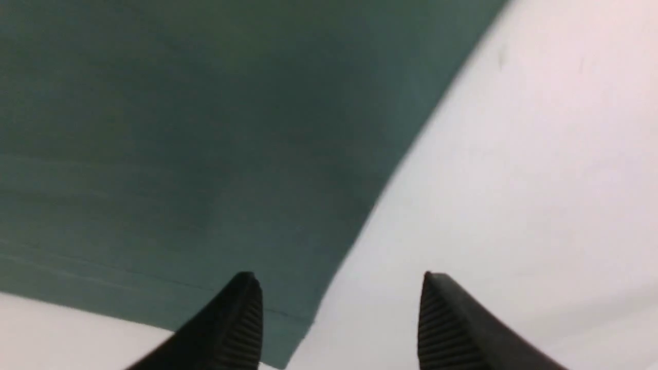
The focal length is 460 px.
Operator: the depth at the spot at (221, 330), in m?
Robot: 0.087
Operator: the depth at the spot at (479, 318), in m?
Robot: 0.091
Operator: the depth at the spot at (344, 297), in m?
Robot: 0.162
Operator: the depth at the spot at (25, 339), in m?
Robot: 0.164
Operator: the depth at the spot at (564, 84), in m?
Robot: 0.120
